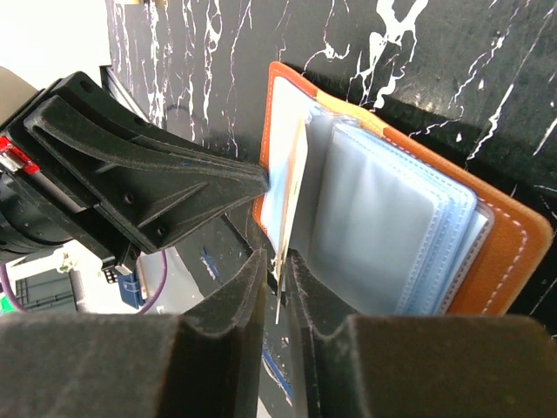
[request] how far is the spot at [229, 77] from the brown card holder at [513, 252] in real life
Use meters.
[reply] 0.204
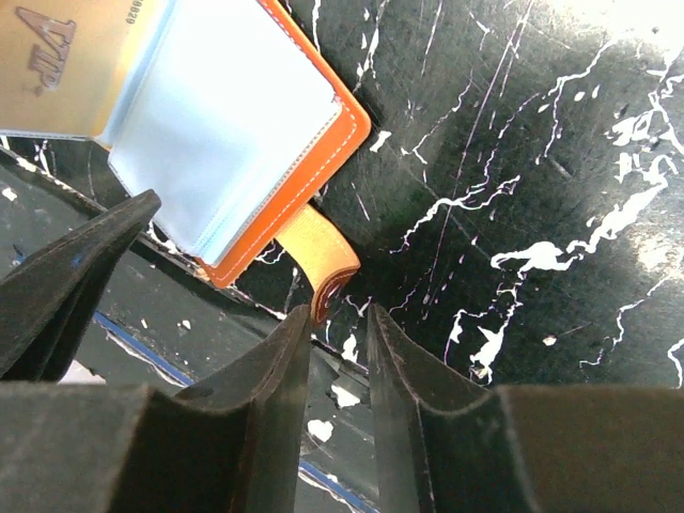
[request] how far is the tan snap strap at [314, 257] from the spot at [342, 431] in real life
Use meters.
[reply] 0.097
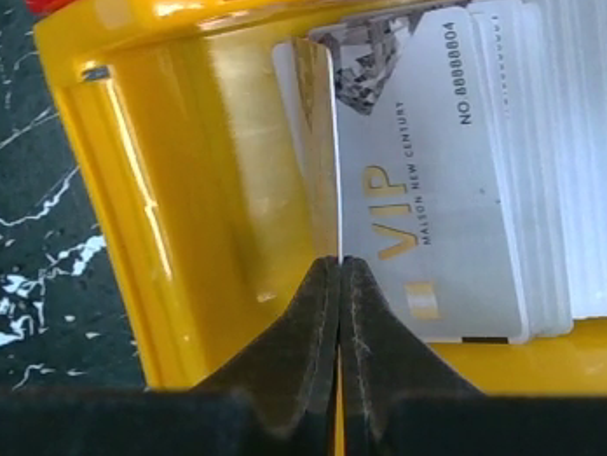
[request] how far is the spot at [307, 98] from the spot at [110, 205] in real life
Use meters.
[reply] 0.053
